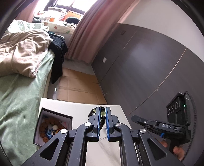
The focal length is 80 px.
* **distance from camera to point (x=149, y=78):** 67.3 centimeters.
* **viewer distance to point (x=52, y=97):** 73.2 centimeters.
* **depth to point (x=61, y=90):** 87.9 centimeters.
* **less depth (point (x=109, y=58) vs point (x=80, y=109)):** Point (x=80, y=109).
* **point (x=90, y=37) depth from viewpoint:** 126.1 centimeters.
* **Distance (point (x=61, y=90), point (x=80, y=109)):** 69.2 centimeters.
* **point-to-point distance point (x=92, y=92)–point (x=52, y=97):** 58.4 centimeters.
